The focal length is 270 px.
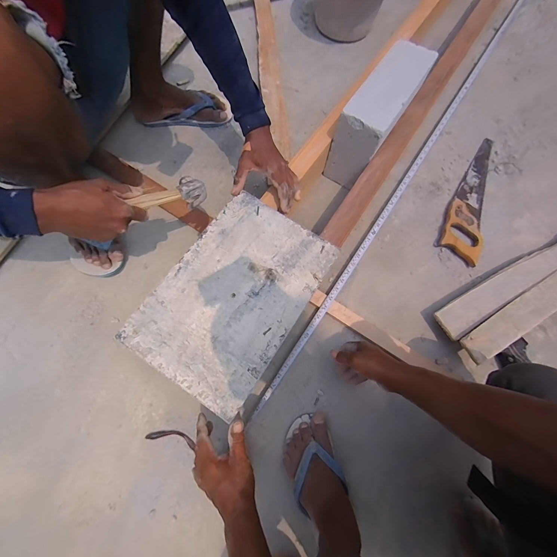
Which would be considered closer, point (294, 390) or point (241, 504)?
point (241, 504)

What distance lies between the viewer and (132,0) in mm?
511

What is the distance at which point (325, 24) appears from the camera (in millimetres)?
900

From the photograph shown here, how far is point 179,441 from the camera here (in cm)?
54.0

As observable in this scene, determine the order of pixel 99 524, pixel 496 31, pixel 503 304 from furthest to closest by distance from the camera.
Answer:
1. pixel 496 31
2. pixel 503 304
3. pixel 99 524

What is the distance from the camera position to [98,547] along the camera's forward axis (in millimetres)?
497

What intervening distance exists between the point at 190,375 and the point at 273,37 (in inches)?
40.46

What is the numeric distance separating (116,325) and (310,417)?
0.462 meters

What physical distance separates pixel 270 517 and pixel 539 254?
835mm

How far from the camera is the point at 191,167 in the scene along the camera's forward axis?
0.736 metres

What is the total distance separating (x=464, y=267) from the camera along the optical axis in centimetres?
67.4

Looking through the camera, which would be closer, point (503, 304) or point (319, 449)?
point (319, 449)

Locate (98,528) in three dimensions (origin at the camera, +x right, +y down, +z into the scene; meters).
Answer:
(-0.334, 0.462, 0.503)

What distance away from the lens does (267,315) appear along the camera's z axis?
47.9cm

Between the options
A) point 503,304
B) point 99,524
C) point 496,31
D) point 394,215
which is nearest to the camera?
point 99,524

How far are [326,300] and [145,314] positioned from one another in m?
0.371

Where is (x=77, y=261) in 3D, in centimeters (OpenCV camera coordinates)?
(-44.8, -3.8, 60.7)

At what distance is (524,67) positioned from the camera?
0.932m

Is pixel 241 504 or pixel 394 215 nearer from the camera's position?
pixel 241 504

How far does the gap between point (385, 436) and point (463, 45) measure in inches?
40.59

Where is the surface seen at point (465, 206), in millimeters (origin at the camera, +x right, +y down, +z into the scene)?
(493, -189, 714)

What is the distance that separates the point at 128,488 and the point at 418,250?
0.815 metres

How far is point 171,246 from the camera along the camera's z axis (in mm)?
669
